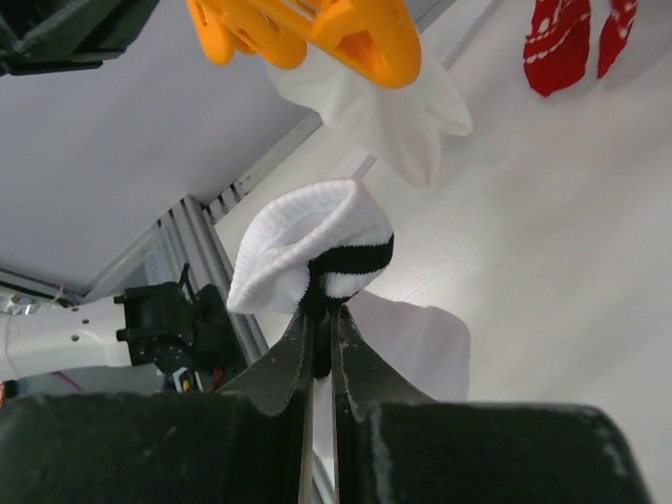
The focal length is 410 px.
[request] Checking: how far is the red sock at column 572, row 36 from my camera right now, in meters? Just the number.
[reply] 0.413
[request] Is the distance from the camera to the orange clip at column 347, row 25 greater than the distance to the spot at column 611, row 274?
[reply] no
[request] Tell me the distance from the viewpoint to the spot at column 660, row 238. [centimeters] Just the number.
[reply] 36.6
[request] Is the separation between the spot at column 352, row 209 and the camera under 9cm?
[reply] no
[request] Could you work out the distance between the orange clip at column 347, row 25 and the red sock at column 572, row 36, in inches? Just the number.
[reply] 15.2
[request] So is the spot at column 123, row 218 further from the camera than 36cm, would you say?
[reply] yes
